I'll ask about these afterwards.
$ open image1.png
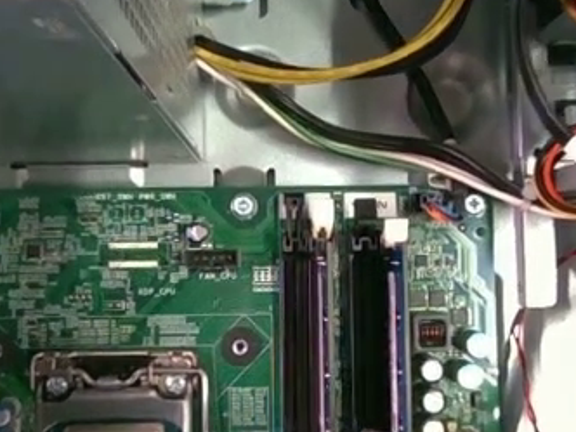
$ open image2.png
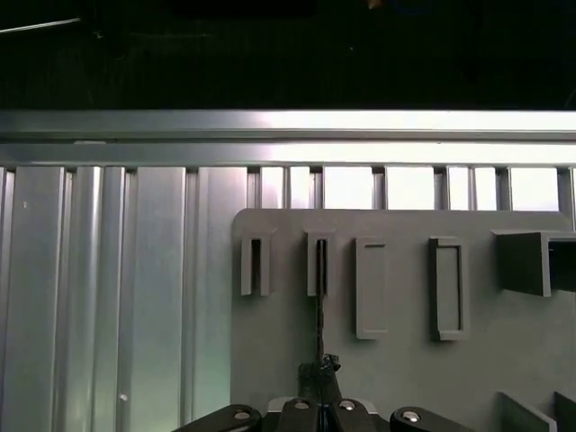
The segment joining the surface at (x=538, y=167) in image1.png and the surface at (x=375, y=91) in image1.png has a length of 6.1cm.
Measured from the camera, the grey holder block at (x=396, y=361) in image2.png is 21.3cm away.
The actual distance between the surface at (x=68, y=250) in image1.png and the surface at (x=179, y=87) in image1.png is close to 7.3cm.
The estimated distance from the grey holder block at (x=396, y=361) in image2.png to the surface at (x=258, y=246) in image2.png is 10.9cm.
